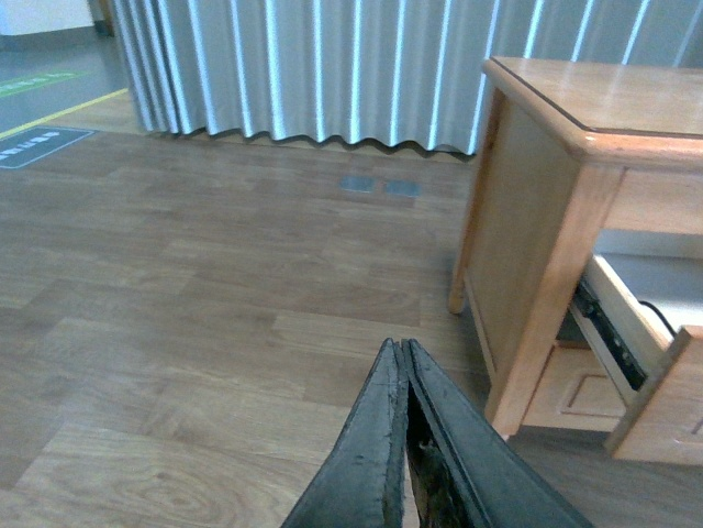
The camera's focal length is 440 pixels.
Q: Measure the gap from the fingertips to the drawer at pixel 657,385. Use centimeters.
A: 34.5 centimetres
